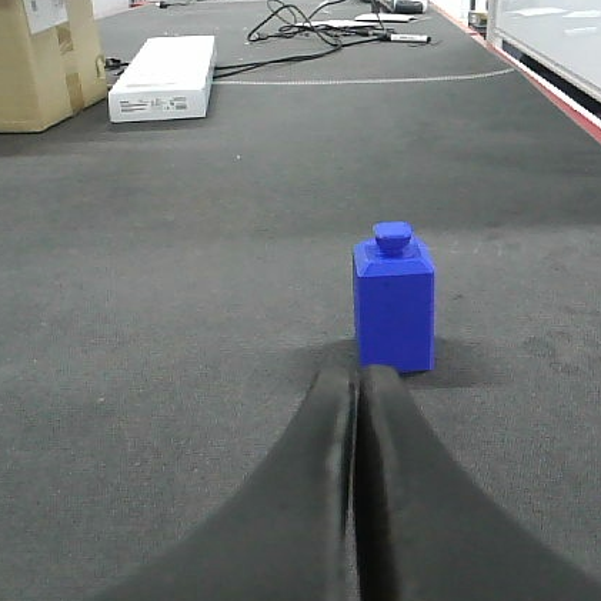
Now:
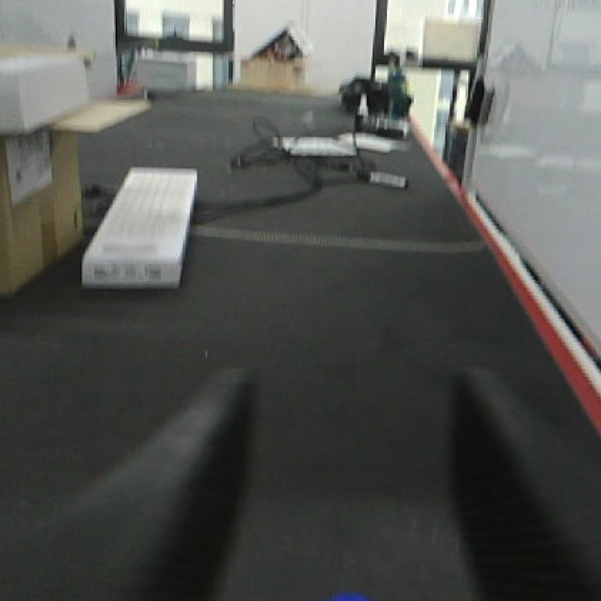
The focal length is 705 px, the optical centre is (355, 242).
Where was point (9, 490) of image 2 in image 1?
[58, 245]
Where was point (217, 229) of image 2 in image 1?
[239, 79]
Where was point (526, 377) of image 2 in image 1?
[561, 150]
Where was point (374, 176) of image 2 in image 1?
[395, 36]
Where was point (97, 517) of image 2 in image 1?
on the gripper
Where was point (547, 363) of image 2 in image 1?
[583, 140]
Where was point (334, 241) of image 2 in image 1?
[358, 81]
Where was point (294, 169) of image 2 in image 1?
[313, 38]
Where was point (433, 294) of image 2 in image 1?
[462, 106]
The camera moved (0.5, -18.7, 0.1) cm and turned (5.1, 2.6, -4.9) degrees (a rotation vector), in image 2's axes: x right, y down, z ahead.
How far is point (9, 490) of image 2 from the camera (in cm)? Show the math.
In image 1: (58, 245)
Lens distortion: small
With the camera's turn undone = (58, 245) rotated by (-5.1, -2.6, 4.9) degrees = (17, 281)
Disparity in y = 281 - 490 = -209 px
Pixels from centre = 281 - 242 = 39 px
Depth = (focal length · move down - pixels from centre · move ahead) / disparity = (705 · (-18.7) - 39 · 0.1) / (-209) = (-13183.5 - 3.9) / (-209) = -13187.4 / (-209) = 63.1 cm
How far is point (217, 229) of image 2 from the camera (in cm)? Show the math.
In image 1: (239, 79)
Lens distortion: small
With the camera's turn undone = (239, 79) rotated by (-5.1, -2.6, 4.9) degrees = (220, 132)
Disparity in y = 132 - 229 = -97 px
Pixels from centre = 132 - 242 = -110 px
Depth = (focal length · move down - pixels from centre · move ahead) / disparity = (705 · (-18.7) - (-110) · 0.1) / (-97) = (-13183.5 - (-11)) / (-97) = -13172.5 / (-97) = 135.8 cm
